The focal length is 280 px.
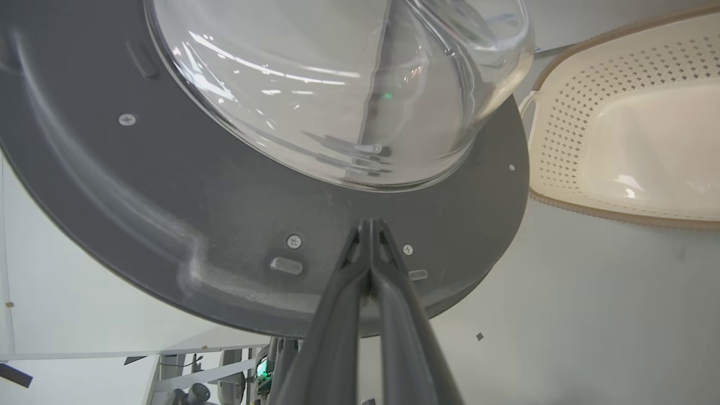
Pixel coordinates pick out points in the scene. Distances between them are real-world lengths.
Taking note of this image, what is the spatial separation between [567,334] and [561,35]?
484 mm

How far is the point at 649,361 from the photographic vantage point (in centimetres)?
32.3

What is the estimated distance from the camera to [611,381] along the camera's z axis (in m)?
0.35

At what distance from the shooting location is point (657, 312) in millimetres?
328

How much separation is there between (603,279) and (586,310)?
0.176 ft

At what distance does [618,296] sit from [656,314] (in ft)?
0.15

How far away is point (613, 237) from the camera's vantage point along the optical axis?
1.270 feet

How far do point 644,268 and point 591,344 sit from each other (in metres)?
0.13

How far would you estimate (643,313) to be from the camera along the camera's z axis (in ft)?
1.12

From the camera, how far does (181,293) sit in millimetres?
106

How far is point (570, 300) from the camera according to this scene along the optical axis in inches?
16.72

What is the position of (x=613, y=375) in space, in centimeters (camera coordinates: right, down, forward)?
(34.4, 23.6, 35.4)

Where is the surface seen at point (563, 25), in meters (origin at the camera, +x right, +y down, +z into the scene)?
(0.321, -0.275, 0.418)

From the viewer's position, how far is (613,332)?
14.40 inches

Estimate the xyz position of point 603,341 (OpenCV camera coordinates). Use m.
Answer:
(0.344, 0.198, 0.373)

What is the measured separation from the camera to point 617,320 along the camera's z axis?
0.36 metres

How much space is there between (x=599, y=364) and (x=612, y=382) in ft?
0.08
